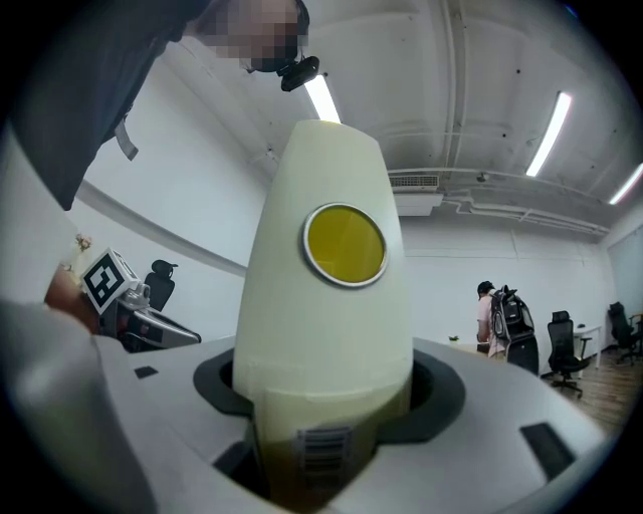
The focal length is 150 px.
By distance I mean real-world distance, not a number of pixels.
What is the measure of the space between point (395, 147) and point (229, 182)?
8.222ft

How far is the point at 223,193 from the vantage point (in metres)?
1.767

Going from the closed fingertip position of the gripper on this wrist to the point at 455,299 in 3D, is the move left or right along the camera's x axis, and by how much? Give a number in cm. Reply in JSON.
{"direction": "right", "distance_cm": 207.8}

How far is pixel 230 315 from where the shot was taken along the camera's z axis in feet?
6.629

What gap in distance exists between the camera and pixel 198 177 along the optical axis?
4.640 feet

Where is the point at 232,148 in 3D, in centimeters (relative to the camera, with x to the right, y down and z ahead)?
(-135.5, -161.1, 176.4)

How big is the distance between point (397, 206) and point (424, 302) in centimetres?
164.9

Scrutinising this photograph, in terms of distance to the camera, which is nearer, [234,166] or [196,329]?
[196,329]

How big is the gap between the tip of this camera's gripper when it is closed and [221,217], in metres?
2.237

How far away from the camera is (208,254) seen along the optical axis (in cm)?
173.9

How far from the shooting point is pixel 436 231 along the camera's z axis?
236.9 centimetres

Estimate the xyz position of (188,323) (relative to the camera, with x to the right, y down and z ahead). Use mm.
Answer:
(-1698, 845, 1430)

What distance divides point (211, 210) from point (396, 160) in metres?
2.844

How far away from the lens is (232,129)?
160.2 centimetres

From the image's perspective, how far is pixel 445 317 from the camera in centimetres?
187.0

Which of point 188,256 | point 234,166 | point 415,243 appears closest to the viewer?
point 188,256

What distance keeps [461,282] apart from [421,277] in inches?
27.30

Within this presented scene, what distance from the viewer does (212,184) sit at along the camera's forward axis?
1600 mm

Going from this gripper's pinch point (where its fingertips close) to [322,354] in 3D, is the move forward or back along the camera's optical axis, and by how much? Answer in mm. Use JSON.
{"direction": "back", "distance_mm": 56}

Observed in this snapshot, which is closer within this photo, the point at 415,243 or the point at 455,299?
the point at 455,299

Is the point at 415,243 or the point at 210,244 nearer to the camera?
the point at 210,244

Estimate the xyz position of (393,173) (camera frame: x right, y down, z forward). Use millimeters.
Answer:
(1048, -1261, 2006)

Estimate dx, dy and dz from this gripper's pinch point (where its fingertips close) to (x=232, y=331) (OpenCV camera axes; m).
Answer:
(-1.425, 1.131, 1.919)

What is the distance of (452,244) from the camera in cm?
218.2

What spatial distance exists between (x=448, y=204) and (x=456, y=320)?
2147mm

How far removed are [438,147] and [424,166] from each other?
1.359 feet

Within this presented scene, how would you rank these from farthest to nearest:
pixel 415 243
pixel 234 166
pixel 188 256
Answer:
pixel 415 243
pixel 234 166
pixel 188 256
